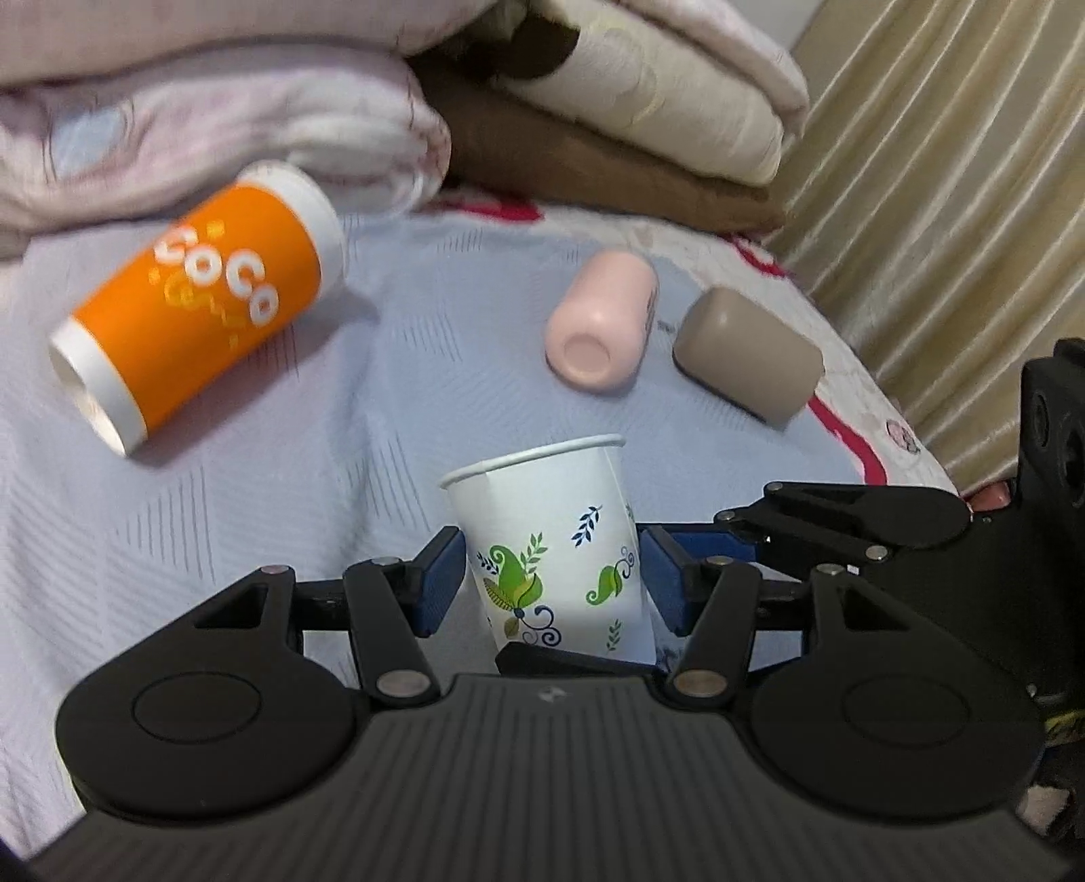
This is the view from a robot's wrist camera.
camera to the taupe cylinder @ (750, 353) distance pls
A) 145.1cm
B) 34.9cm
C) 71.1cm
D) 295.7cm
B
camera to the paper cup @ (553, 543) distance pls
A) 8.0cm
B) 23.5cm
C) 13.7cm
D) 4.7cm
C
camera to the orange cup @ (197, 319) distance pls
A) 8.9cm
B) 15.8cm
B
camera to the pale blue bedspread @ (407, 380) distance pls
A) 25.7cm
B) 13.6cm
A
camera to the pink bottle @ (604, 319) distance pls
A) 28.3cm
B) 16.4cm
A
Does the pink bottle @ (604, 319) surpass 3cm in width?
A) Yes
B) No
A
